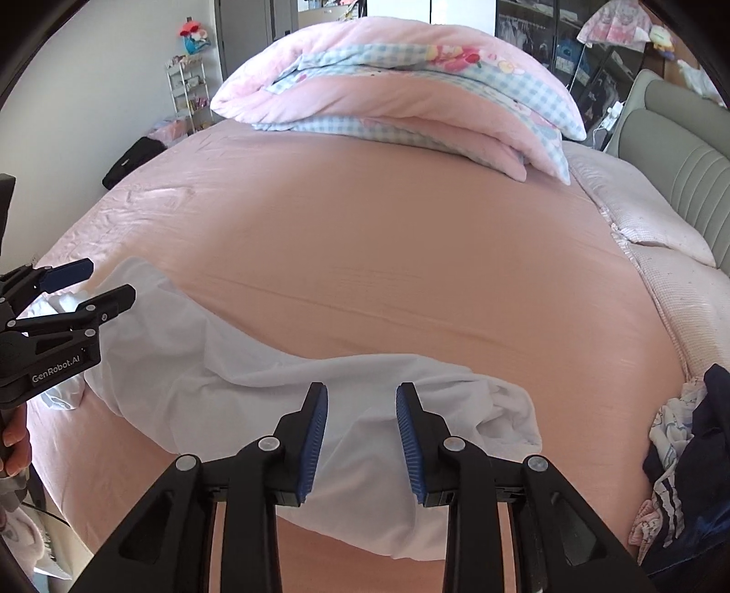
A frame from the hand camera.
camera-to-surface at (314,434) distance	0.084 metres
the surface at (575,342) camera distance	0.234 metres
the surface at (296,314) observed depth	0.261 metres
